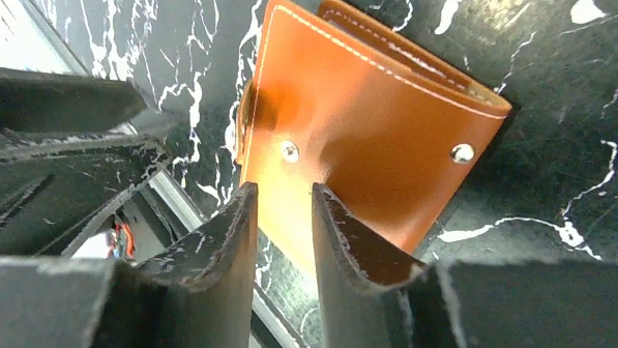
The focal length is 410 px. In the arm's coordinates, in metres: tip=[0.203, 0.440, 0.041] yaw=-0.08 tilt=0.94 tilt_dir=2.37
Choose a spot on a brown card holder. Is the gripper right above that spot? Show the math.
Brown card holder: pixel (352, 109)
Going straight down, the gripper lands at: (306, 186)
Offset right in the picture ≈ 0.022 m
Offset up in the picture ≈ 0.035 m
Picture right, in the arm's axes = (cos(yaw), sin(yaw)) = (cos(-0.08), sin(-0.08)) = (0.997, -0.080)
Picture up, in the arm's axes = (-sin(yaw), cos(yaw)) = (0.080, 0.997)
Move = offset right · picture right + offset up · picture up = 0.022 · (0.997, -0.080) + 0.035 · (0.080, 0.997) = (0.025, 0.033) m
Target = tip + move = (0.203, 0.440) + (0.025, 0.033) = (0.228, 0.473) m
Distance to move = √(0.025² + 0.033²) = 0.041 m
Lined up (within 0.02 m)? 0.041 ≥ 0.02, so no
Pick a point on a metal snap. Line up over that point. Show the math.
Metal snap: pixel (463, 153)
Going straight down, the gripper lands at: (306, 186)
Offset right in the picture ≈ 0.056 m
Offset up in the picture ≈ 0.027 m
Picture right, in the arm's axes = (cos(yaw), sin(yaw)) = (cos(-0.08), sin(-0.08)) = (0.997, -0.080)
Picture up, in the arm's axes = (-sin(yaw), cos(yaw)) = (0.080, 0.997)
Move = offset right · picture right + offset up · picture up = 0.056 · (0.997, -0.080) + 0.027 · (0.080, 0.997) = (0.058, 0.022) m
Target = tip + move = (0.203, 0.440) + (0.058, 0.022) = (0.261, 0.462) m
Distance to move = √(0.058² + 0.022²) = 0.062 m
Lined up to begin with (within 0.02 m)? 0.062 ≥ 0.02, so no
